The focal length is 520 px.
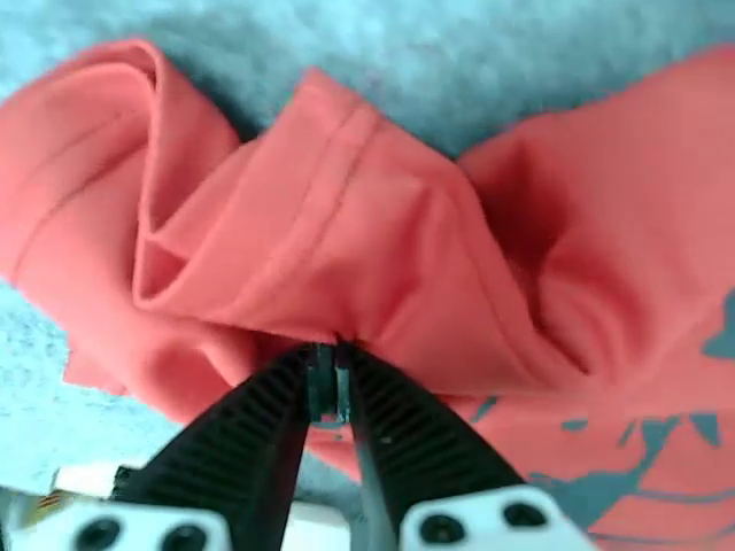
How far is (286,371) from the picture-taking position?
0.385 ft

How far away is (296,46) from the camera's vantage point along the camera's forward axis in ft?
0.398

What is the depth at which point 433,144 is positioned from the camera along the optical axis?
136mm

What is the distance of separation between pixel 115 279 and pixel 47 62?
2.15 inches

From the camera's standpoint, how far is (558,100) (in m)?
0.128

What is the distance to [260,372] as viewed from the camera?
4.55 inches

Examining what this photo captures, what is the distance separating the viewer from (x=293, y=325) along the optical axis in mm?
128

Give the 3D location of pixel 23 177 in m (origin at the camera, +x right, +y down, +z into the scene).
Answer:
(-0.074, -0.020, 0.118)

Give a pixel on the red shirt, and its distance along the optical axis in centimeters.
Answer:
[379,230], 11.7 centimeters

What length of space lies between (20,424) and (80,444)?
0.026 m

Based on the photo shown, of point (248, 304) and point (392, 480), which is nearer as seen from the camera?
point (392, 480)

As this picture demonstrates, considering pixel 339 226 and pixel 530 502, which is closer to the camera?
pixel 530 502

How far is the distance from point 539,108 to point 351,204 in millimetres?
54

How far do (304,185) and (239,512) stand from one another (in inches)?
2.62

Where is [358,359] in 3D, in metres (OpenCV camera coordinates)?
(0.001, 0.021, 0.121)

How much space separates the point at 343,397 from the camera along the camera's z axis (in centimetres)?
12.3

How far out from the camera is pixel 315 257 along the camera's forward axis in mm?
121
